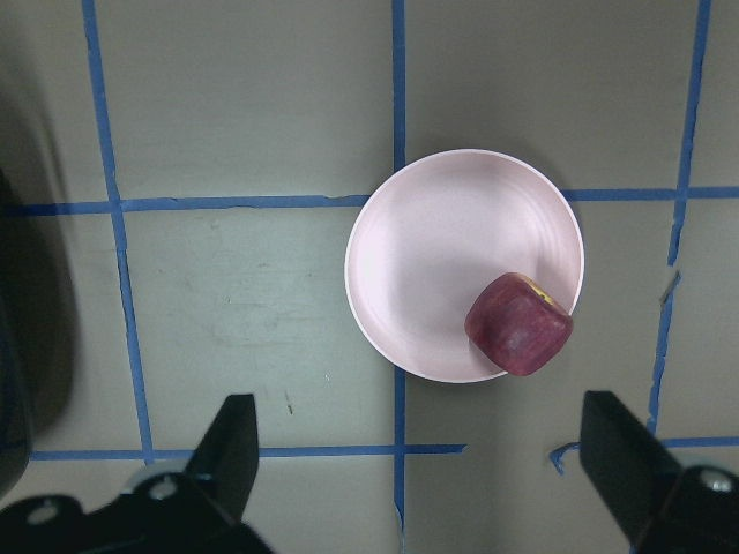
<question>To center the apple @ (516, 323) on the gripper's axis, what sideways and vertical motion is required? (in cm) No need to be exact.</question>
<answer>right 9 centimetres, down 5 centimetres</answer>
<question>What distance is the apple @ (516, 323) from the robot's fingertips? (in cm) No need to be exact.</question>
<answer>roughly 26 centimetres</answer>
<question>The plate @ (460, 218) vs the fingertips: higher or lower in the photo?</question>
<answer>higher</answer>
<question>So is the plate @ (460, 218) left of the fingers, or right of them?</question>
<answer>right</answer>
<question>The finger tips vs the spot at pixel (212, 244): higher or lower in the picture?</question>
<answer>lower</answer>
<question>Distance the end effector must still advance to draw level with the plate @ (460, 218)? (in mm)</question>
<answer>roughly 309 millimetres</answer>
